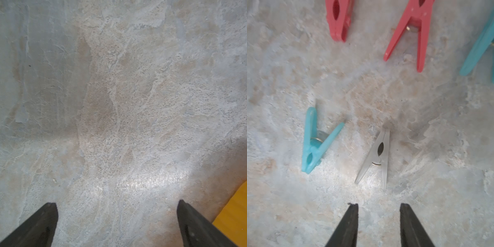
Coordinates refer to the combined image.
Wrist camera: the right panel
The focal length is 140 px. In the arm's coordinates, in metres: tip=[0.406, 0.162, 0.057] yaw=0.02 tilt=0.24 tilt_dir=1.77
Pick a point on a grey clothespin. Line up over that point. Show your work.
Grey clothespin: at (378, 158)
Going straight down, the gripper lands at: (382, 175)
Gap right in the image ~ -0.004 m
Gap up in the image ~ 0.017 m
Image right, in the arm's axes = (cos(yaw), sin(yaw)) = (cos(0.02), sin(0.02)) = (1.000, 0.020)
Image up, in the arm's axes = (-sin(yaw), cos(yaw)) = (-0.020, 1.000)
Move = gap right * image right + gap up * image up = -0.004 * (1.000, 0.020) + 0.017 * (-0.020, 1.000) = (-0.004, 0.017) m
Target = tip + move = (0.406, 0.162) + (-0.004, 0.017) = (0.402, 0.179) m
Distance to move = sqrt((-0.004)**2 + 0.017**2) = 0.017 m
Lined up to begin with (within 0.02 m)? 0.017 < 0.02, so yes
